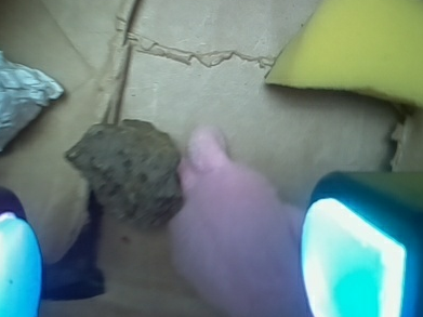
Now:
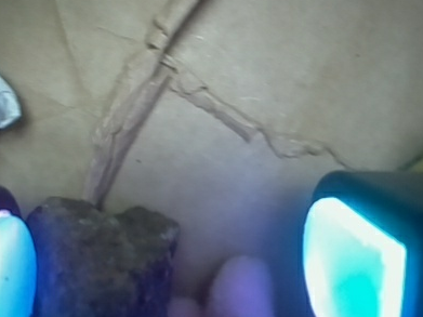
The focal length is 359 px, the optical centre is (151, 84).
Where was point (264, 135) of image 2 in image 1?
[196, 58]
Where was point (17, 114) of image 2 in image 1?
[61, 90]
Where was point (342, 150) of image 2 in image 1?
[243, 51]
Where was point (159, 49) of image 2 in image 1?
[123, 30]
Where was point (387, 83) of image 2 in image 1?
[259, 5]
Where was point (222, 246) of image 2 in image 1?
[193, 126]
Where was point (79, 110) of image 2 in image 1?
[92, 80]
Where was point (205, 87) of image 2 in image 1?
[155, 43]
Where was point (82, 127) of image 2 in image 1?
[97, 88]
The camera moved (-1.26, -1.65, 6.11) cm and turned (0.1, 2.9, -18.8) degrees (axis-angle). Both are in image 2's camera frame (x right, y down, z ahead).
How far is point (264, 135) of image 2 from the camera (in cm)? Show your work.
Same point in image 1: (196, 58)
Lens distortion: small
Corrected for the turn = (196, 58) rotated by (-0.1, -2.9, 18.8) degrees = (184, 72)
Disparity in x = 184 - 264 = -80 px
Pixels from centre = 184 - 151 = 33 px
Depth = (focal length × move right - pixels from centre × move ahead) / disparity = (359 × (-1.26) - 33 × 6.11) / (-80) = (-452.34 - 201.63) / (-80) = -653.97 / (-80) = 8.2 cm
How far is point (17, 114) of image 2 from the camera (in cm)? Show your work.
Same point in image 1: (61, 90)
Lens distortion: small
Corrected for the turn = (61, 90) rotated by (-0.1, -2.9, 18.8) degrees = (45, 58)
Disparity in y = 58 - 114 = -56 px
Pixels from centre = 58 - 84 = -26 px
Depth = (focal length × move down - pixels from centre × move ahead) / disparity = (359 × (-1.65) - (-26) × 6.11) / (-56) = (-592.35 - (-158.86)) / (-56) = -433.49 / (-56) = 7.7 cm
